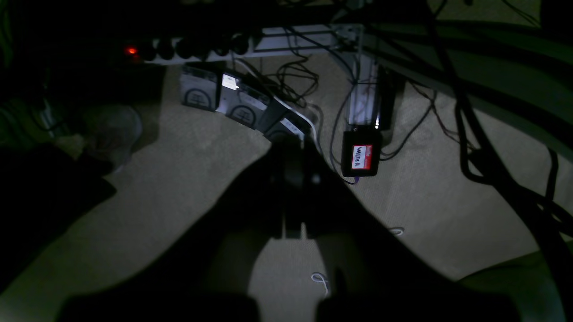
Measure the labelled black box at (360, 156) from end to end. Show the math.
True size: about 12.9 cm
Opposite edges: (358, 176), (363, 128)
Size in pixels = sqrt((363 - 358)^2 + (176 - 128)^2) = 48 px
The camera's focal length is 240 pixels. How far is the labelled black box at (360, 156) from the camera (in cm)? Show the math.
Depth = focal length * true size / size in pixels = 240 * 12.9 / 48 = 64.5 cm
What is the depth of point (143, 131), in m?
0.730
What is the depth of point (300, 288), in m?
1.051
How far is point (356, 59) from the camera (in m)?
0.547
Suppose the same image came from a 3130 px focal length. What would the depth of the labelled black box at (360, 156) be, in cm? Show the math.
Depth = focal length * true size / size in pixels = 3130 * 12.9 / 48 = 841.2 cm
